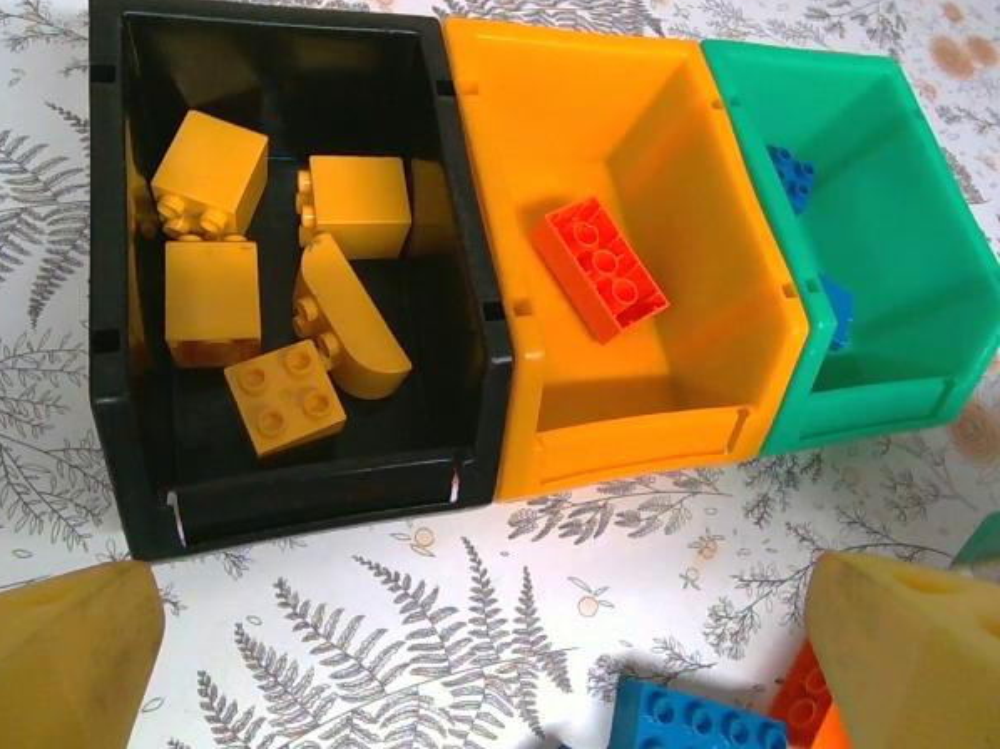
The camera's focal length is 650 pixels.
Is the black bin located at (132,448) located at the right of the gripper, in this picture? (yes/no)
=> no
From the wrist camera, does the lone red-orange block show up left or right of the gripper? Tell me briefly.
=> right
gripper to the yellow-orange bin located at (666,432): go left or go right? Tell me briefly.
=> Hmm, right.
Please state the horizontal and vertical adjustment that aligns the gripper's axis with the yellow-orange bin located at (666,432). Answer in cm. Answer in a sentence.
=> It's 7 cm right and 7 cm down in the gripper's frame.
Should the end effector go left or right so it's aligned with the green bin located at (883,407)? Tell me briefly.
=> The green bin located at (883,407)? right.
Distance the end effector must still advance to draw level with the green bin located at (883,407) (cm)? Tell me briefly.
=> 18 cm in the pointing direction.
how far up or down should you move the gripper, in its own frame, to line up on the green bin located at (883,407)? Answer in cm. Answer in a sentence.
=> The up/down offset of the green bin located at (883,407) from the tool axis, in the gripper's frame, is 8 cm down.
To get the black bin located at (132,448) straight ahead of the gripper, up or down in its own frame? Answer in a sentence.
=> In the gripper frame, the vertical direction toward the black bin located at (132,448) is down.
